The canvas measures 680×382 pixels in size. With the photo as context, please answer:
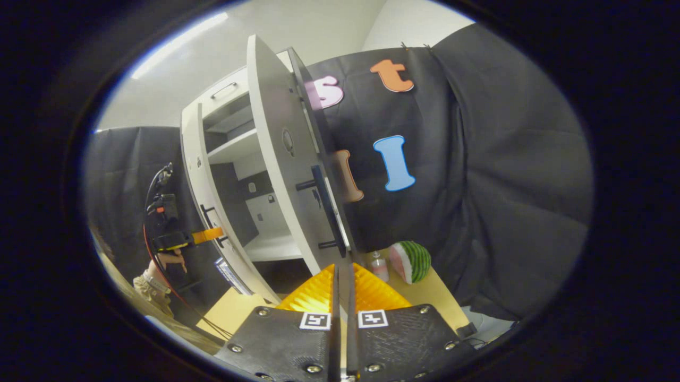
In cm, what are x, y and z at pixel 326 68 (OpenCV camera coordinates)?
(-5.4, -54.7, 46.6)

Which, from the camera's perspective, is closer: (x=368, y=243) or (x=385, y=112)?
(x=385, y=112)

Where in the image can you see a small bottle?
(379,265)

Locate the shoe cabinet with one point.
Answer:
(233, 159)

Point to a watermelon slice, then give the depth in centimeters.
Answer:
(409, 261), 44.8 centimeters

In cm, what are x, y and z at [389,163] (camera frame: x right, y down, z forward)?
(15.0, -11.2, 50.0)

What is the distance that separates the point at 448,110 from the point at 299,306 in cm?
60.3

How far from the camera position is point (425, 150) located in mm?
451

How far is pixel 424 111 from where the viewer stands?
0.41 meters

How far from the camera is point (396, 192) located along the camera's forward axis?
20.65 inches

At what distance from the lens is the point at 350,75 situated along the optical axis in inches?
17.56

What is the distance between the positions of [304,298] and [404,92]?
592 mm

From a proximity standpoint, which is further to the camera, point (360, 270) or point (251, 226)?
point (251, 226)

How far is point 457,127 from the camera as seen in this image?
1.286 ft

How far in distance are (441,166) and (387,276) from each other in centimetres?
45.0

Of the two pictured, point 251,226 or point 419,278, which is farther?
point 251,226

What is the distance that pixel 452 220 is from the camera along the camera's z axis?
0.52 metres

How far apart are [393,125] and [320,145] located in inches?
11.79

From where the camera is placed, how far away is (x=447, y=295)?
0.33 meters

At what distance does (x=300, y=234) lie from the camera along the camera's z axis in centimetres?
14.3

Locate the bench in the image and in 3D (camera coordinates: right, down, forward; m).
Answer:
[435,292], at (0.282, 0.327, 0.364)
